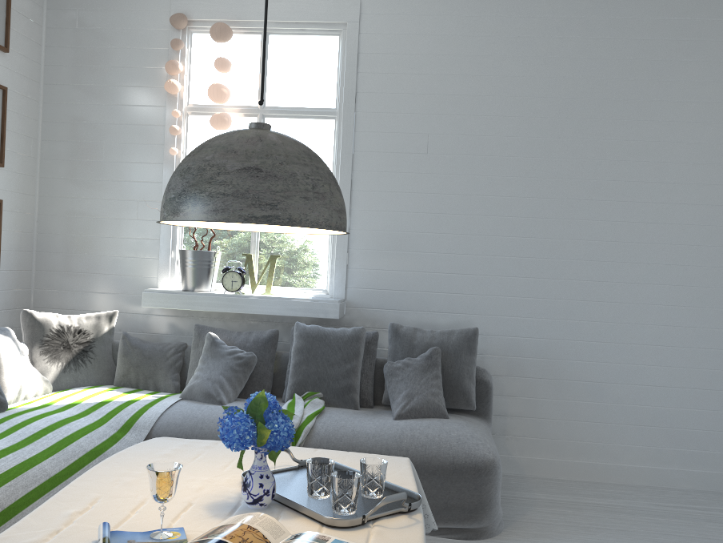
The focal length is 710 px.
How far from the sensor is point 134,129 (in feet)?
18.3

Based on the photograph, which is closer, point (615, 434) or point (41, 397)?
point (41, 397)

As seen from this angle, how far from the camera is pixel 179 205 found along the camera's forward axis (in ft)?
6.65

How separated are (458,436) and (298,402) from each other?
1039 millimetres

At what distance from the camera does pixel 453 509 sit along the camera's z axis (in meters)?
3.93

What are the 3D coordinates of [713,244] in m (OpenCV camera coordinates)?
(2.55, -0.19, 5.11)

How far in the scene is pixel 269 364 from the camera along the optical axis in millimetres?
4987

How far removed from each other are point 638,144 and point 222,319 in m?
3.38

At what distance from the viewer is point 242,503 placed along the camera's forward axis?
2.27 metres

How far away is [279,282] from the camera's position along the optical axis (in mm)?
5529

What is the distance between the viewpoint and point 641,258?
17.0ft

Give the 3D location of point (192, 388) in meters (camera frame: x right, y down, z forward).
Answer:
(-1.11, 0.77, 4.66)

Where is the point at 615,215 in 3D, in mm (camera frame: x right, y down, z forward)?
(1859, -412, 5184)

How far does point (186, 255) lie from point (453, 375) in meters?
2.15

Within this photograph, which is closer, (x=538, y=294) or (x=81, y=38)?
(x=538, y=294)

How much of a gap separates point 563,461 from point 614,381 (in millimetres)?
699

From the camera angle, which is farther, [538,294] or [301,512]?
[538,294]

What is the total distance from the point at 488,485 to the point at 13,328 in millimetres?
3774

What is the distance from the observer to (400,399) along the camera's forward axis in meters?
4.53

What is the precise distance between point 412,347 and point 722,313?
7.49 ft

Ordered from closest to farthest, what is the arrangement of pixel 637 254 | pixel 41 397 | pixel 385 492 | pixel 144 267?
1. pixel 385 492
2. pixel 41 397
3. pixel 637 254
4. pixel 144 267

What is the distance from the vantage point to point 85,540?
1.91 m

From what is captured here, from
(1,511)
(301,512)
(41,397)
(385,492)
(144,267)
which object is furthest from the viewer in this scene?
(144,267)
